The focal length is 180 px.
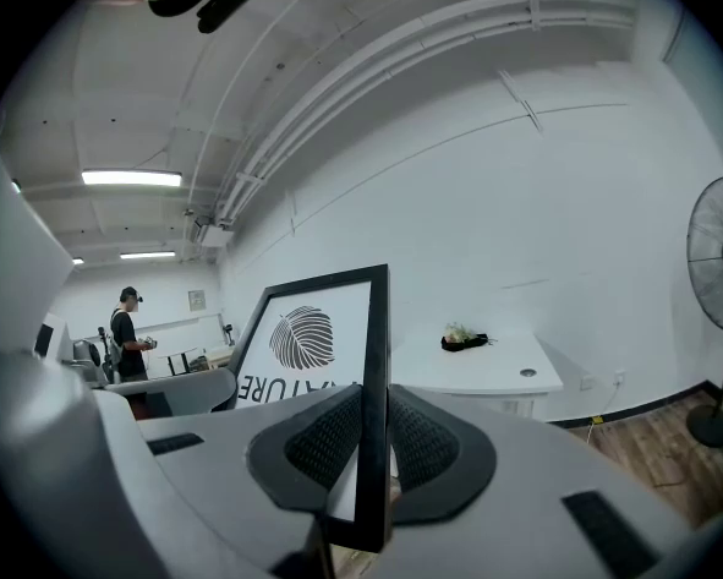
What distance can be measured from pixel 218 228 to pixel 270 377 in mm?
3957

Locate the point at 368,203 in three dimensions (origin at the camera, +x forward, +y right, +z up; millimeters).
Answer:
(1532, 57, 745)

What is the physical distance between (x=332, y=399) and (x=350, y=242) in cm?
167.8

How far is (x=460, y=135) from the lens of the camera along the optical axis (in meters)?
1.00

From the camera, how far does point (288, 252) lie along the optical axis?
2359 mm

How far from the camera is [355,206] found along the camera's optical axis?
1624mm

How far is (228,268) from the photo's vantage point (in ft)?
13.85

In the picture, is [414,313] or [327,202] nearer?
[414,313]

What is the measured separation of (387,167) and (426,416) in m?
1.72

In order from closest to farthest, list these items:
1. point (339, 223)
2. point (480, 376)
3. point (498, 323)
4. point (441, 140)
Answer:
point (480, 376) < point (498, 323) < point (441, 140) < point (339, 223)

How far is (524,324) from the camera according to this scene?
895 mm

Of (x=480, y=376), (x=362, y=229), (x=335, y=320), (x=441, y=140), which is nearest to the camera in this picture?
(x=335, y=320)

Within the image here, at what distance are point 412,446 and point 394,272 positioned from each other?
1.40 meters

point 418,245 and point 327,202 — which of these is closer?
point 418,245

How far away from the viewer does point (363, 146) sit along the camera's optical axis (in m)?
1.51

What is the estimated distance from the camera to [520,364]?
616mm

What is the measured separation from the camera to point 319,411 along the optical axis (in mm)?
74

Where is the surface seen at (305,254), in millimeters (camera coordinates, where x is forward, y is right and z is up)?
(2128, -661, 417)

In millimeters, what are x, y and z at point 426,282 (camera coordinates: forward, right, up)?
(1288, 468, 55)

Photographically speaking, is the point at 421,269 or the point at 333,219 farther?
the point at 333,219

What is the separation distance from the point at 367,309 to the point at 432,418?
0.292ft

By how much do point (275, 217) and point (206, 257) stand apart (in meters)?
3.89

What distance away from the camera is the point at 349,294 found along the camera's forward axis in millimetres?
153
